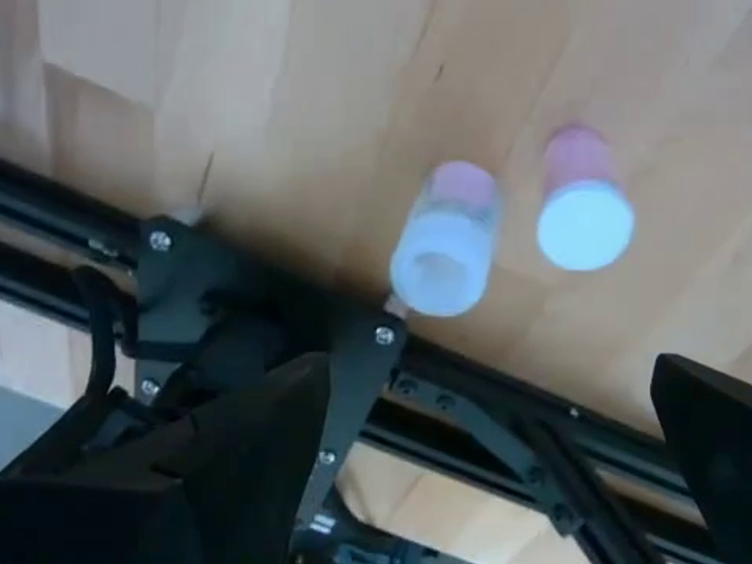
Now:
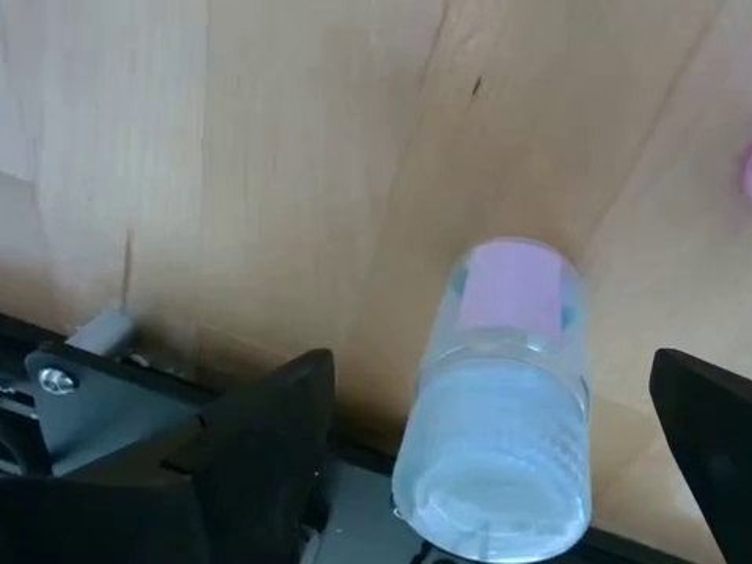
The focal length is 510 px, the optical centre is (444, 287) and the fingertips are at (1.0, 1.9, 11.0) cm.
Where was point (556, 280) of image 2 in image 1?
[481, 184]
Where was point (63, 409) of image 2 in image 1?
[158, 265]
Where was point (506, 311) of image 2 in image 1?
[457, 193]
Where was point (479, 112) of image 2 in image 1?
[441, 85]
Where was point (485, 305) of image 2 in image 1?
[447, 189]
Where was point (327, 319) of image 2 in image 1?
[339, 214]
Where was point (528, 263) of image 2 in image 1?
[470, 173]
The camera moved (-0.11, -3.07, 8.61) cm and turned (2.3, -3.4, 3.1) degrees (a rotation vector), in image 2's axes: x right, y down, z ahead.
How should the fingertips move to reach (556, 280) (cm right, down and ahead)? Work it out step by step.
Same point in image 1: (481, 184)
Lens distortion: small
With the camera's turn undone = (481, 184) rotated by (-2.3, 3.4, -3.1) degrees = (506, 202)
Parallax in y = 202 - 280 = -78 px
Pixels from centre = 202 - 287 = -85 px
Depth = (focal length * move down - pixels from centre * move ahead) / parallax = (510 * (-3.07) - (-85) * 8.61) / (-78) = (-1565.7 - (-731.85)) / (-78) = -833.85 / (-78) = 10.7 cm
Right of the camera = (x - centre x) * depth / focal length = (556 - 444) * 10.7 / 510 = 2.3 cm
Down from the camera = (y - centre y) * depth / focal length = (280 - 287) * 10.7 / 510 = -0.1 cm
From the fingertips = (right, down, depth) - fingertips = (2.3, -0.1, 10.7) - (1.0, 1.9, 11.0) = (1.3, -2.0, -0.3) cm
Between the fingers? no
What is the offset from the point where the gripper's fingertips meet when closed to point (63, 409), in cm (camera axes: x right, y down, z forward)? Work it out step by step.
Same point in image 1: (158, 265)
Lens distortion: small
With the camera's turn undone = (158, 265) rotated by (-2.3, 3.4, -3.1) degrees = (196, 300)
Parallax in x = 196 - 63 = 133 px
Pixels from centre = 196 - 444 = -248 px
Depth = (focal length * move right - pixels from centre * move ahead) / parallax = (510 * (-0.11) - (-248) * 8.61) / 133 = (-56.1 - (-2135.28)) / 133 = 2079.18 / 133 = 15.6 cm
Right of the camera ~ -11.8 cm
Down from the camera ~ 3.8 cm
From the fingertips = (right, down, depth) - fingertips = (-11.8, 3.8, 15.6) - (1.0, 1.9, 11.0) = (-12.8, 1.9, 4.6) cm
Between the fingers? no
